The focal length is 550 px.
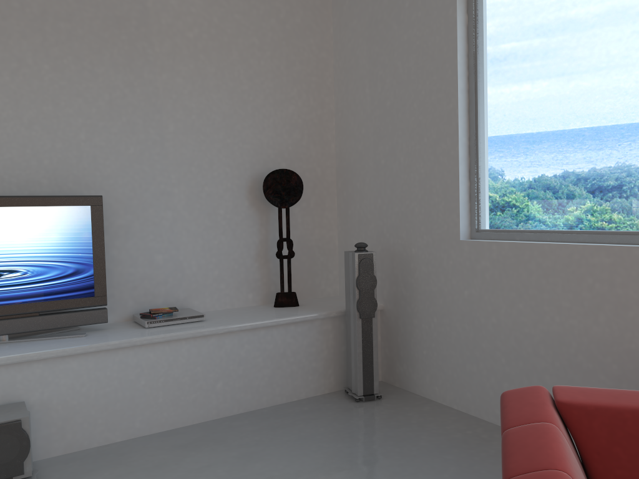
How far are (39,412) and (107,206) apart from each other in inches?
57.6

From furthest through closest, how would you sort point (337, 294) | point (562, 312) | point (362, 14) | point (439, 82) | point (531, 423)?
point (337, 294), point (362, 14), point (439, 82), point (562, 312), point (531, 423)

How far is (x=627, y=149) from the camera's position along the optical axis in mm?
2943

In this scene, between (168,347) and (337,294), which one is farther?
(337,294)

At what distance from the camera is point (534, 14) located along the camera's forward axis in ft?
11.1

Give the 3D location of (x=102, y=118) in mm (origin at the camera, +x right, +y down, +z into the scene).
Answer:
(-1553, -865, 3964)

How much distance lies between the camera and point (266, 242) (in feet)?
15.4

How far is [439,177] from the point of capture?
3951mm

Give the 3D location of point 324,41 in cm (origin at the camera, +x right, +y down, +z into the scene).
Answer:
(5, -177, 495)

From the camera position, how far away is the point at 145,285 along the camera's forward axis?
4.15 meters

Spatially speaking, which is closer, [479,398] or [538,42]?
[538,42]

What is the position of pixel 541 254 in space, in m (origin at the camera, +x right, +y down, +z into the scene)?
(1.31, 0.09, 3.27)

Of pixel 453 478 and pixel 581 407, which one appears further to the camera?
pixel 453 478

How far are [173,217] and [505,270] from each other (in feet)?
8.02

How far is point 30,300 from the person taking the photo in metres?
3.53

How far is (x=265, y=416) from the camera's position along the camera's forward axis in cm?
386

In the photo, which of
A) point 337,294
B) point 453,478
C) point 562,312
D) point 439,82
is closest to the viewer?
point 453,478

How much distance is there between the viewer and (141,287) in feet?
13.6

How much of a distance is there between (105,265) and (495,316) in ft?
8.61

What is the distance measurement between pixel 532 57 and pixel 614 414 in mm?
2329

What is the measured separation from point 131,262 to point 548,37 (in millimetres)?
3188

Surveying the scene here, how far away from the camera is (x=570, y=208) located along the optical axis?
10.6 ft

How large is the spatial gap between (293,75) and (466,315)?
250 centimetres
